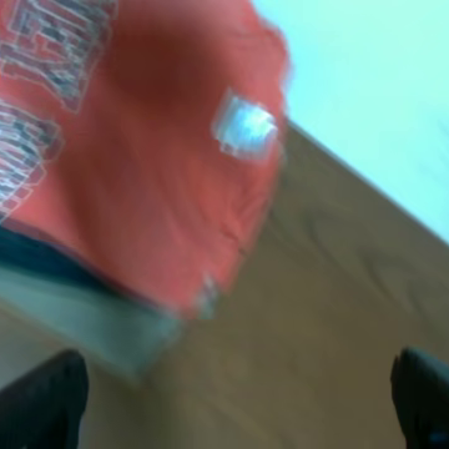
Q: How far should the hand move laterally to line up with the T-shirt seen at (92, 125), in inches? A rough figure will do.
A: Left: 4 in.
